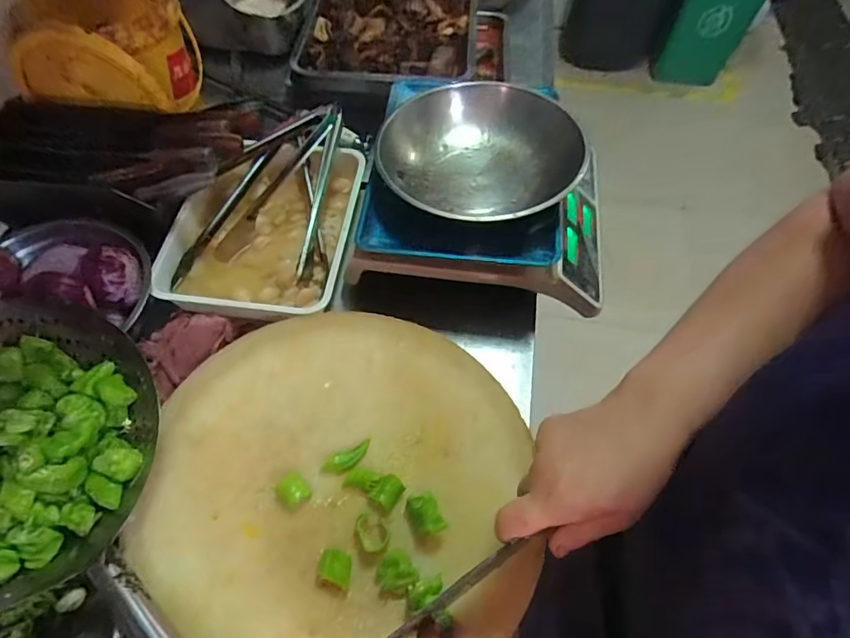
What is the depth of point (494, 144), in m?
0.56
